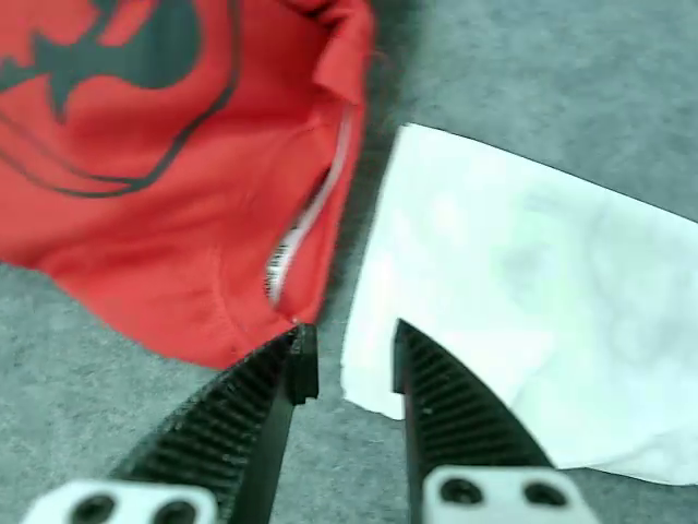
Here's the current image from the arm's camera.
### The point at (x=434, y=224) is how far from the camera? Round it.
I'd say 24 cm.

### Tell me the distance between the camera and the point at (x=618, y=488). Round it.
It's roughly 25 cm from the lens.

### Depth reading at the point at (x=602, y=472)? Round it.
25 cm, roughly.

### Report the depth value at the point at (x=416, y=37). Round it.
25 cm or so.

### Please tell me the depth of the point at (x=346, y=373) as seen from the camera. Round it.
24 cm from the camera.

### camera to the point at (x=111, y=308) distance pls
Round it.
Depth: 22 cm.

### How far off is the point at (x=116, y=391) from whoever took this picture? Round it.
Roughly 24 cm.

